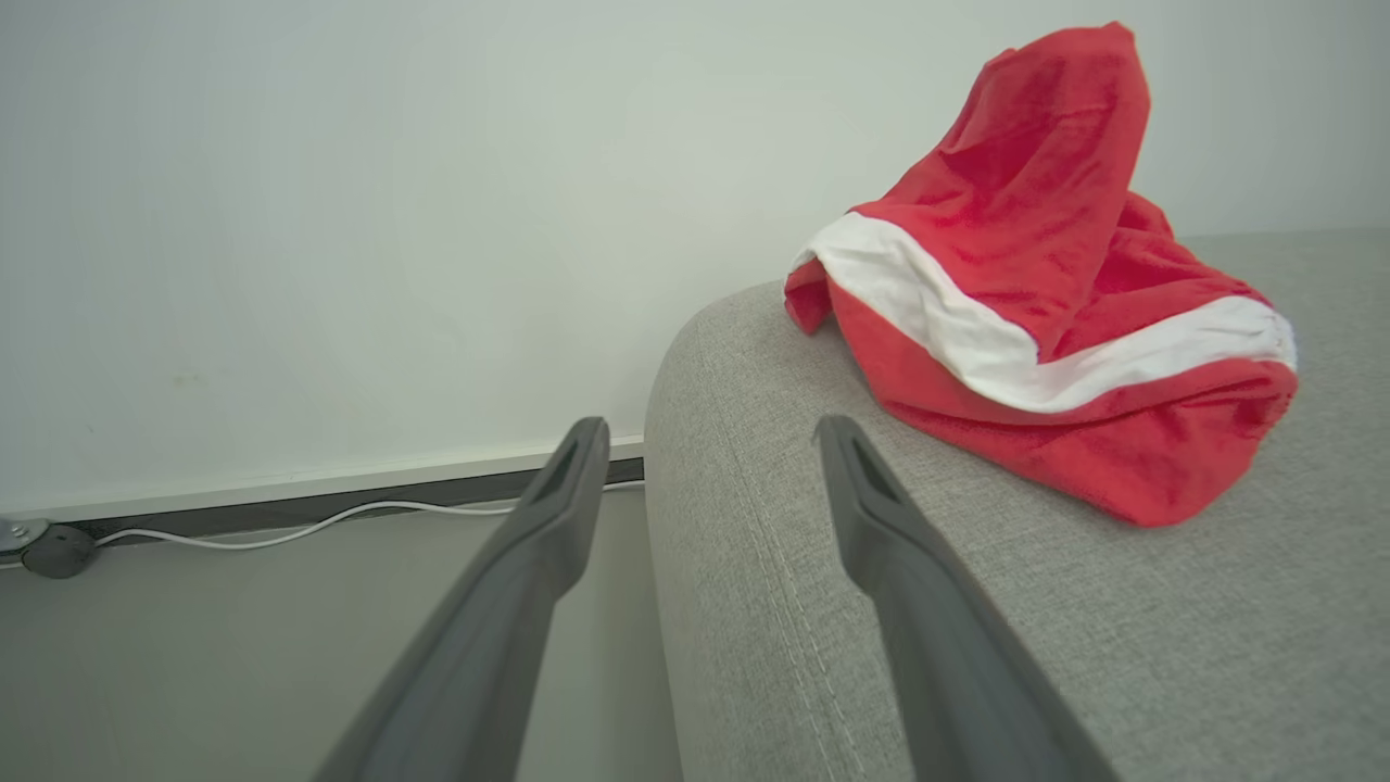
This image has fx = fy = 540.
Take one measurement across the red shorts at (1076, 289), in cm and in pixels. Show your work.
Physical size ≈ 17.5 cm
Endpoints: (933, 148), (1251, 462)
Size in the image = √((1251 - 933)² + (462 - 148)²) = 447 px
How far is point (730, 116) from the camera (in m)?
0.431
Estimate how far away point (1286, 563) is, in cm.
15.1
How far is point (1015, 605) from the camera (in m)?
0.156
